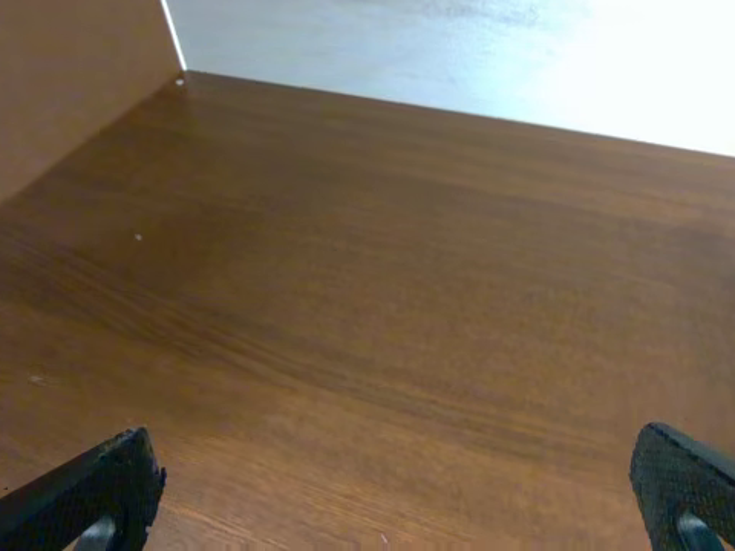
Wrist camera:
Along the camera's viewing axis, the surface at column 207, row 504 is 0.317 meters out.
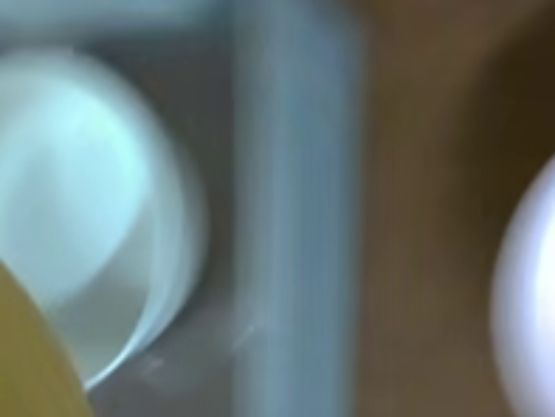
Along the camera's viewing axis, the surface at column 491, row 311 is 0.308 meters out.
